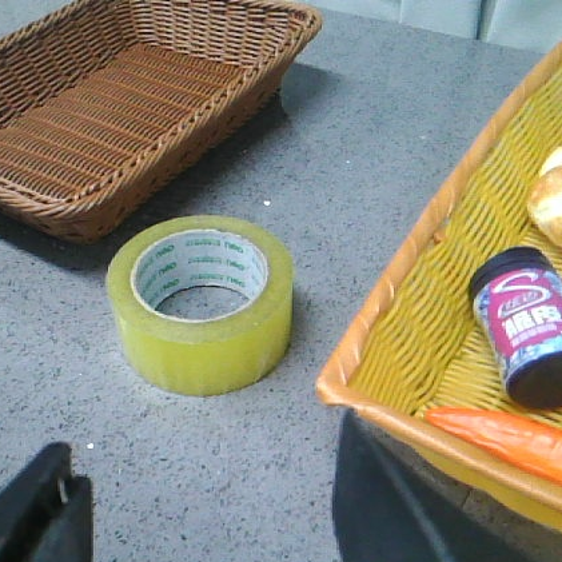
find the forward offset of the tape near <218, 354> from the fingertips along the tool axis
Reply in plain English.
The remaining forward travel before the fingers are even with the tape near <218, 354> is 22.9 centimetres.
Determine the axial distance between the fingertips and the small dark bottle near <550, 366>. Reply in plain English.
The forward distance from the fingertips along the gripper's pointing direction to the small dark bottle near <550, 366> is 19.4 centimetres.
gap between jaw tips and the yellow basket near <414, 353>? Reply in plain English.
The yellow basket near <414, 353> is located 26.1 centimetres from the end effector's fingertips.
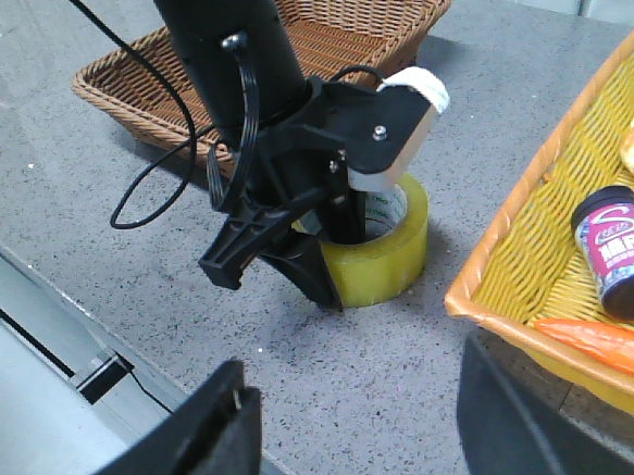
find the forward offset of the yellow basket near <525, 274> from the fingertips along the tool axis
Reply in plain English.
The remaining forward travel before the fingers are even with the yellow basket near <525, 274> is 22.1 centimetres.
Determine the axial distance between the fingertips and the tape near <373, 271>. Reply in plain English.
The forward distance from the fingertips along the gripper's pointing direction to the tape near <373, 271> is 22.8 centimetres.
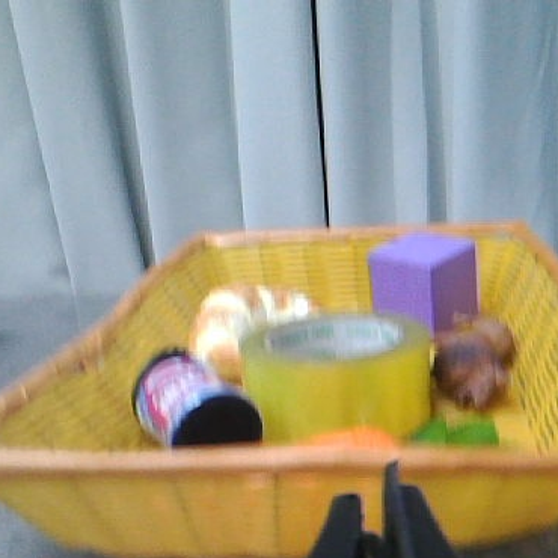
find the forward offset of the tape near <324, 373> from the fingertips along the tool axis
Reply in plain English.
The remaining forward travel before the fingers are even with the tape near <324, 373> is 25.5 centimetres.
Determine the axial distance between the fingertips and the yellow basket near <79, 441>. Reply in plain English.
The forward distance from the fingertips along the gripper's pointing direction to the yellow basket near <79, 441> is 22.8 centimetres.
